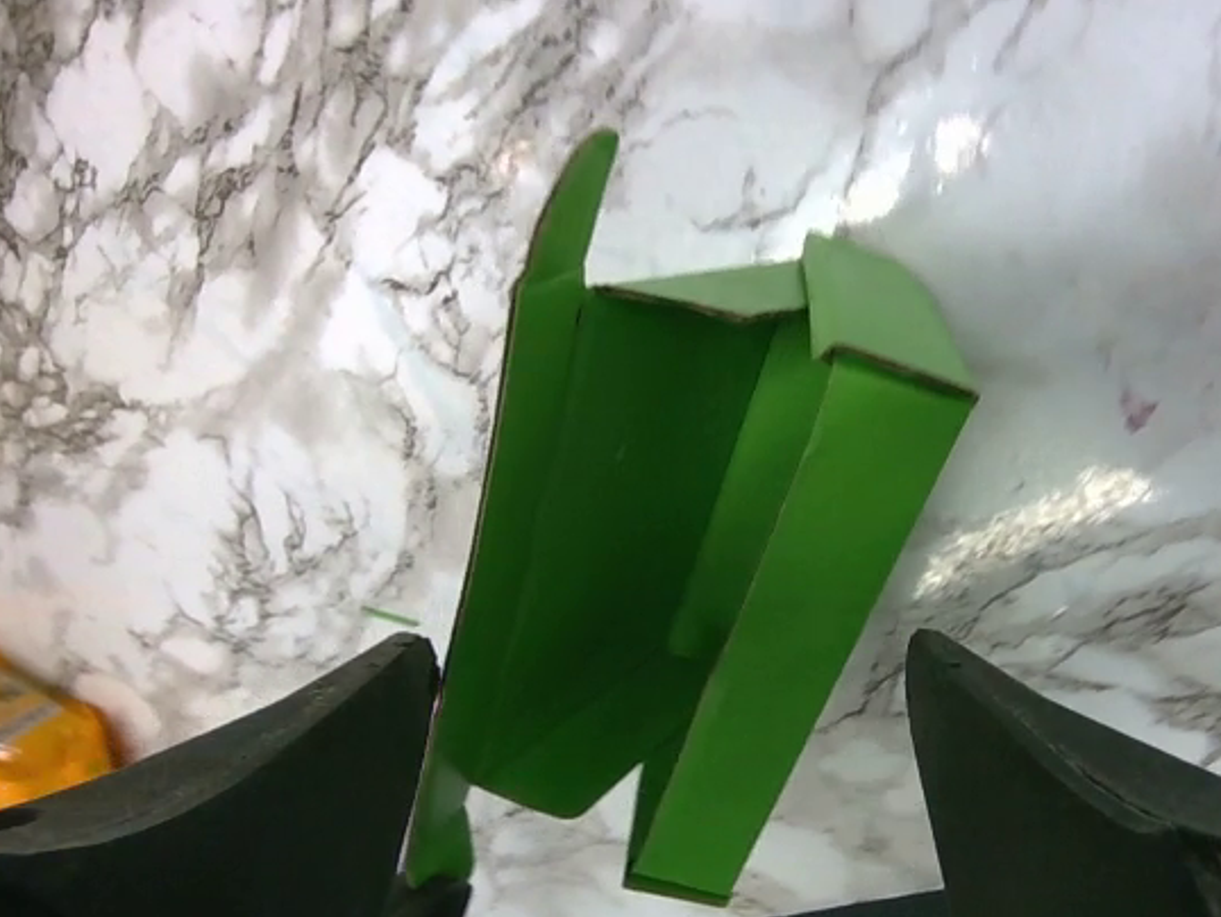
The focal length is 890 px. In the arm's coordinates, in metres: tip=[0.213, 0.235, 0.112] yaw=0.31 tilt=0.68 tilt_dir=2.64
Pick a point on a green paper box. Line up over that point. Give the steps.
Green paper box: at (720, 450)
Going straight down, the gripper lands at: (866, 485)
Gap right in the picture ≈ -0.032 m
Gap up in the picture ≈ 0.010 m
Picture right, in the arm's axes = (cos(yaw), sin(yaw)) = (cos(0.31), sin(0.31)) = (0.952, 0.305)
Picture up, in the arm's axes = (-sin(yaw), cos(yaw)) = (-0.305, 0.952)
Move = gap right · picture right + gap up · picture up = -0.032 · (0.952, 0.305) + 0.010 · (-0.305, 0.952) = (-0.034, 0.000) m
Target = tip + move = (0.213, 0.235) + (-0.034, 0.000) = (0.179, 0.235) m
Distance to move = √((-0.034)² + 0.000²) = 0.034 m
Already lined up (within 0.02 m)? 0.034 ≥ 0.02, so no
